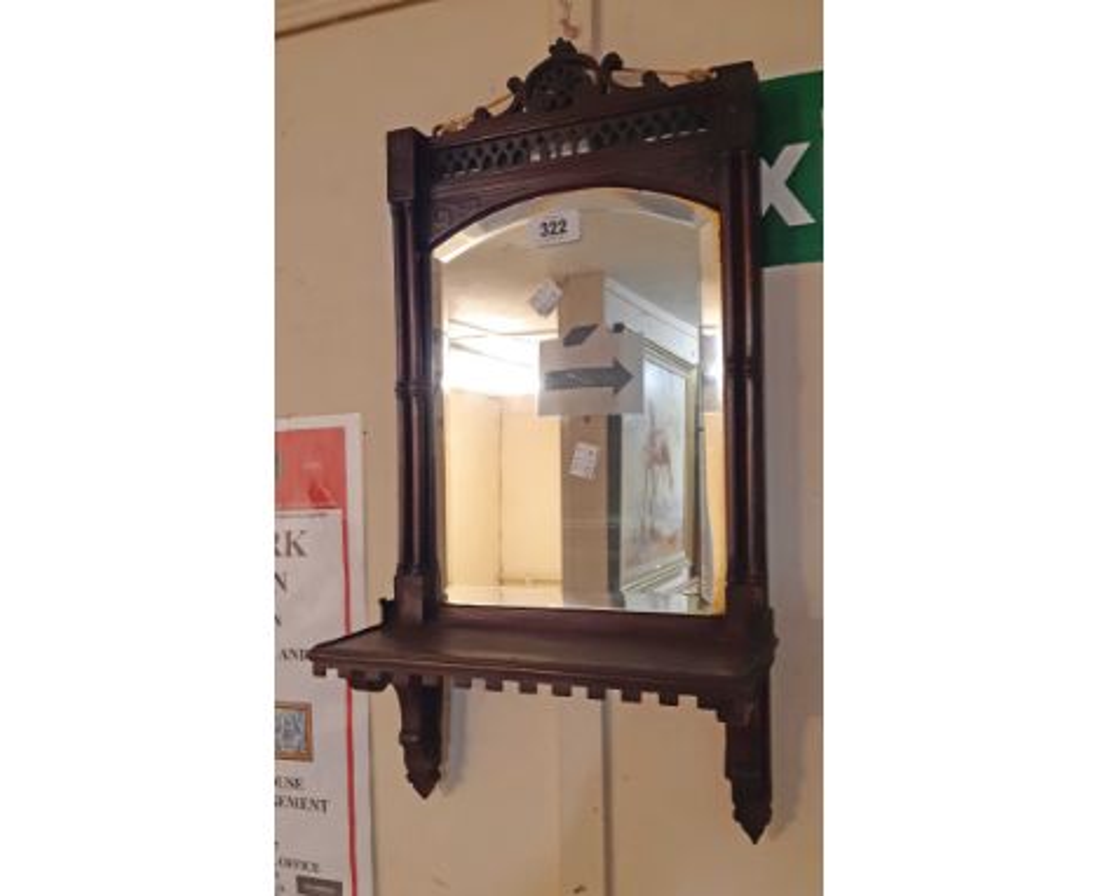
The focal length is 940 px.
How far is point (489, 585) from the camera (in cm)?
79.7
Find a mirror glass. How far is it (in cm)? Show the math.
Pixel: (583, 406)
Endpoints: (583, 191), (583, 608)
Apparent size = 608 - 191 = 417 px
Real size ≈ 34.5 cm
Depth = focal length · real size / apparent size = 940 · 34.5 / 417 = 77.8 cm
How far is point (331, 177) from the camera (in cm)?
91.5
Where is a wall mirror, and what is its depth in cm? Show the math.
Pixel: (578, 406)
Endpoints: (564, 695), (592, 62)
Apparent size = √((592 - 564)² + (695 - 62)²) = 634 px
Real size ≈ 51.6 cm
Depth = focal length · real size / apparent size = 940 · 51.6 / 634 = 76.5 cm
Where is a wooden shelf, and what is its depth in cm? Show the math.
Pixel: (550, 657)
Endpoints: (310, 653), (766, 667)
Apparent size = √((766 - 310)² + (667 - 653)²) = 456 px
Real size ≈ 33.0 cm
Depth = focal length · real size / apparent size = 940 · 33.0 / 456 = 68.0 cm
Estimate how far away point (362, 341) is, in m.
0.90
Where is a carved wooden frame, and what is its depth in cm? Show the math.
Pixel: (578, 646)
Endpoints: (571, 688), (592, 62)
Apparent size = √((592 - 571)² + (688 - 62)²) = 626 px
Real size ≈ 49.2 cm
Depth = focal length · real size / apparent size = 940 · 49.2 / 626 = 73.9 cm
